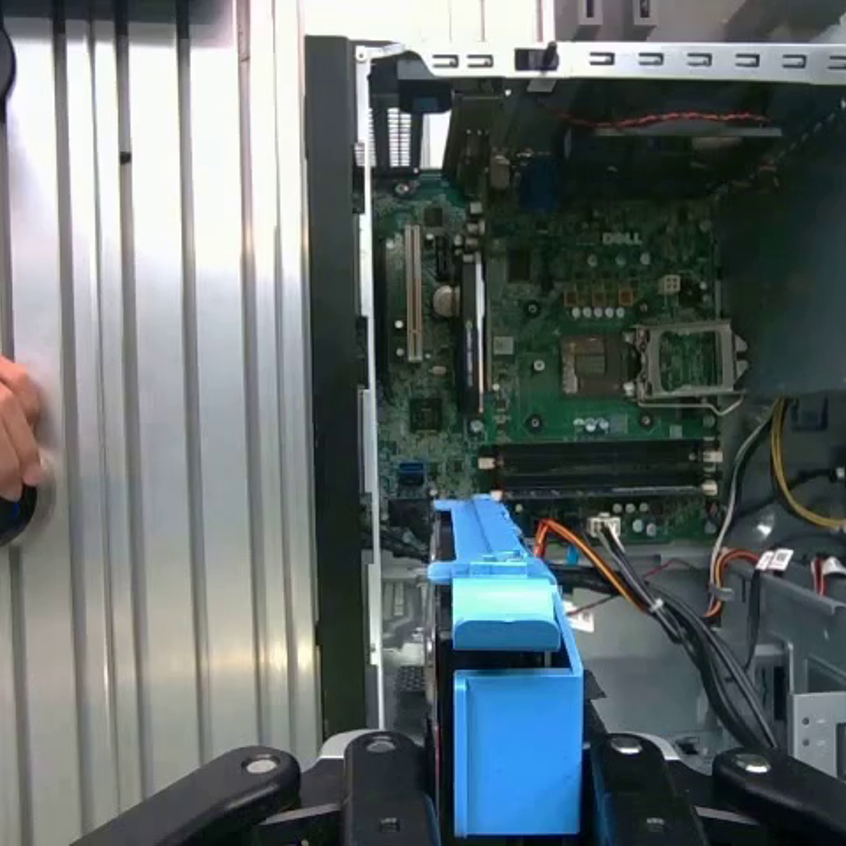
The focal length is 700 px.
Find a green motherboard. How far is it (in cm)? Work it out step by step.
Position in the image: (577, 274)
Edge pixels: (539, 515), (552, 211)
Span in pixels = √((552 − 539)² + (515 − 211)²) = 304 px
Actual span ≈ 20.2 cm
Distance = focal length × actual span / span in pixels = 700 × 20.2 / 304 = 46.5 cm
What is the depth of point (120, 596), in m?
0.470
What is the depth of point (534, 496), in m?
0.447
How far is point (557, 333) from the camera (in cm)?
46.6
